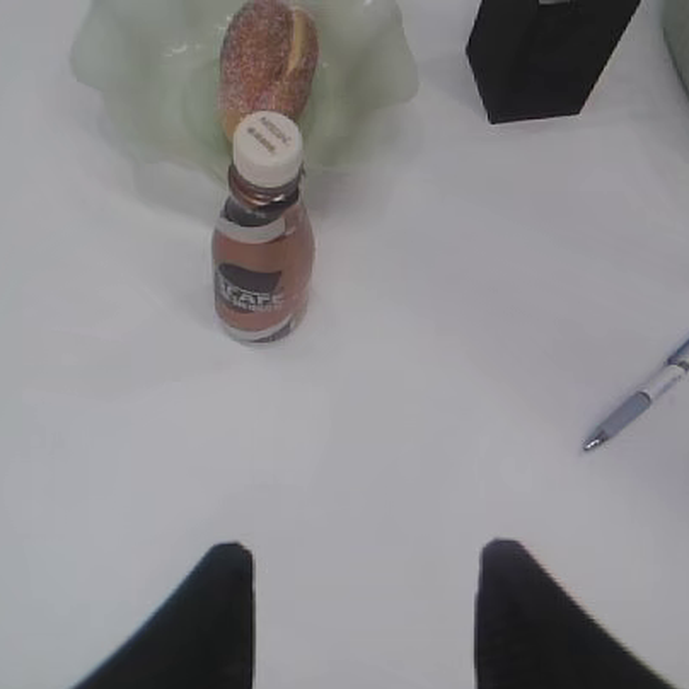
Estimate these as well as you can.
Where's the bottle relative to the claw, left or right? Answer in JSON.
Answer:
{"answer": "left"}
From the tips of the fingers, how far forward along the approach axis is the bottle, in mm? Answer in JSON.
Answer:
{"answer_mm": 326}
